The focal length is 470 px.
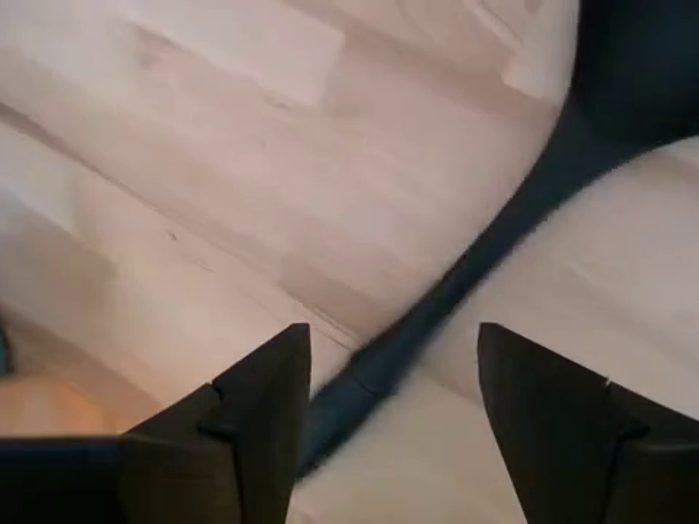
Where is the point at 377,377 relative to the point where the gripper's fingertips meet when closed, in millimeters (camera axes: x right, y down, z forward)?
(3, 39, 129)

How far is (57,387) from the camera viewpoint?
317mm

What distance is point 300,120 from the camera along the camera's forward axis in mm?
245

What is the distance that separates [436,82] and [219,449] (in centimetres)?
20.3

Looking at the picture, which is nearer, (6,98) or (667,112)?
(667,112)

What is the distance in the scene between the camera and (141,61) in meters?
0.27

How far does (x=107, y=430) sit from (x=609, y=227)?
31.5 centimetres

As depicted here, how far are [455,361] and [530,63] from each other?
0.14 m

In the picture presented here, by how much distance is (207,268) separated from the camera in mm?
273

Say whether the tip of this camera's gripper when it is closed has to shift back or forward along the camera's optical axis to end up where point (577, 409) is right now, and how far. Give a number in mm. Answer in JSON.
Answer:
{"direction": "back", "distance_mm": 44}

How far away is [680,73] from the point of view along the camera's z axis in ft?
0.55

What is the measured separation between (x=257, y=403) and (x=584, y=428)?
4.6 centimetres

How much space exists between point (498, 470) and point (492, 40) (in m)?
0.20

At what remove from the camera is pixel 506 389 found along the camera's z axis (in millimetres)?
89

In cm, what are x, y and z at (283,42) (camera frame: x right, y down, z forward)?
(-3.4, -11.3, 24.4)

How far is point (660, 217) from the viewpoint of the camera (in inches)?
7.66

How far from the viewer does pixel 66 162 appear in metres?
0.30

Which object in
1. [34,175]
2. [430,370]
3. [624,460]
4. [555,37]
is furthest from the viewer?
[34,175]

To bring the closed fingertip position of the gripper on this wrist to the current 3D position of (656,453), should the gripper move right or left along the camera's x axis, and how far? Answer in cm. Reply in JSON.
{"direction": "right", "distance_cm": 2.3}

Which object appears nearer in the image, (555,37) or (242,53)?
(555,37)

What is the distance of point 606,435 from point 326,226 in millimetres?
196

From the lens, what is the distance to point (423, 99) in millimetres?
223

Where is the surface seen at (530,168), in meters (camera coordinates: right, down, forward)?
(0.081, -0.042, 0.210)

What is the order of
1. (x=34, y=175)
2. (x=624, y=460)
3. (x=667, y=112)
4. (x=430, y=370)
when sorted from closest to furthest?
(x=624, y=460), (x=667, y=112), (x=430, y=370), (x=34, y=175)

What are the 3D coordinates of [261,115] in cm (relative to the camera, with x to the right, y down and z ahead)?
(-4.7, -7.8, 25.2)

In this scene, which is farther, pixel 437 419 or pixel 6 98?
pixel 6 98

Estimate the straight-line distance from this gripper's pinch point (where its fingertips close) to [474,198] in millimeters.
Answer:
129
